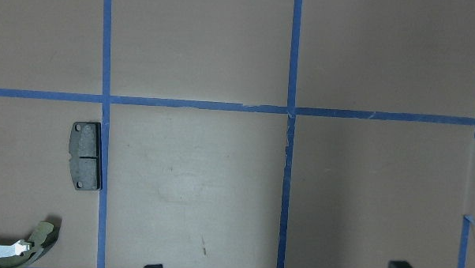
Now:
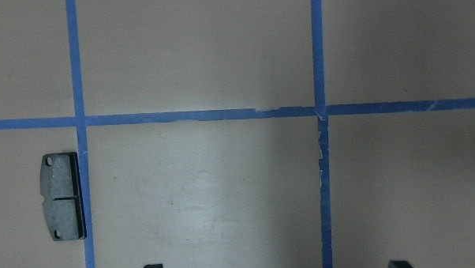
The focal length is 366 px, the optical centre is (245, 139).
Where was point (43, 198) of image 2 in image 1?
[70, 155]
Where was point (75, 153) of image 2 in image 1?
[99, 123]
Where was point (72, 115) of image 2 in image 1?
[100, 93]
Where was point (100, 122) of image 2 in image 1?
[122, 101]
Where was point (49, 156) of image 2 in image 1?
[78, 124]
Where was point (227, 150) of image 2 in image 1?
[218, 133]
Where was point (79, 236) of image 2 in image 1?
[96, 188]
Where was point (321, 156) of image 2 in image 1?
[287, 144]
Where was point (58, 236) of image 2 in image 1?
[79, 186]
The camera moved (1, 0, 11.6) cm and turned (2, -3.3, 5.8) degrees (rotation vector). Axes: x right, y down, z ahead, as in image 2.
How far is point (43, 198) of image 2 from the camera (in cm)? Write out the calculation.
Same point in image 1: (70, 155)
Lens distortion: small
With the camera's turn undone = (70, 155) rotated by (-2, 3.3, -5.8) degrees = (98, 183)
Shift in x = 98 - 43 = 55 px
Pixels from centre = 98 - 245 = -147 px
Depth = (focal length * move right - pixels from centre * move ahead) / shift = (366 * 1 - (-147) * 11.6) / 55 = (366 - (-1705.2)) / 55 = 2071.2 / 55 = 37.7 cm
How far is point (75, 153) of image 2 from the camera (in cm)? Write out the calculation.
Same point in image 1: (99, 123)
Lens distortion: small
With the camera's turn undone = (99, 123) rotated by (-2, 3.3, -5.8) degrees = (123, 149)
Shift in x = 123 - 75 = 48 px
Pixels from centre = 123 - 245 = -122 px
Depth = (focal length * move right - pixels from centre * move ahead) / shift = (366 * 1 - (-122) * 11.6) / 48 = (366 - (-1415.2)) / 48 = 1781.2 / 48 = 37.1 cm
